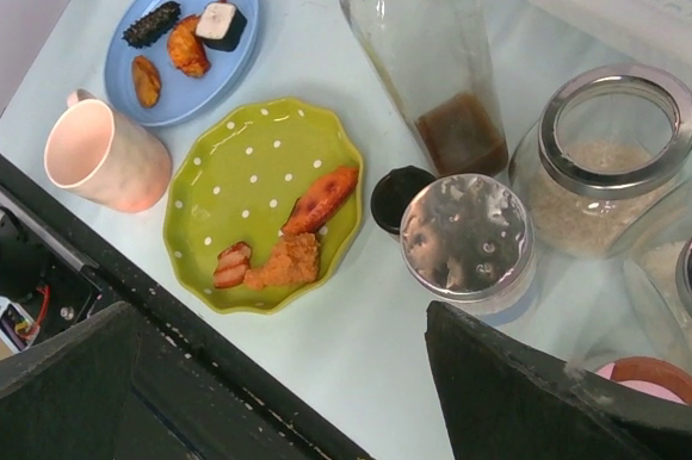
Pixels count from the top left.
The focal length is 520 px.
Does the silver-lidded jar at (467, 236) lie left or right of the jaws?

right

On which side, left or right, of the fingers is the metal-lidded jar at (604, 155)?

right

distance left right from fingers to the green plate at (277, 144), in cm? Just the number. Use signs: + is right.

-0.6

How deep is the metal jar lid at (635, 79) relative to the fingertips, in the gripper's pointing direction, in cm? Just the number.

14.8

After a 10 cm push forward along its pointing axis, is the end effector still shy of the green plate? Yes or no?

Yes

What is the depth value of the metal-lidded jar at (604, 155), in cm? Just the number.

25.5

Would a 15 cm advance of the TCP along its approach vector fall short of the silver-lidded jar at (467, 236)? Yes or no?

No

How far left or right should I steer the arm to line up with the metal jar lid at (635, 79), in cm? Just the number. Count right as positive.

17.7

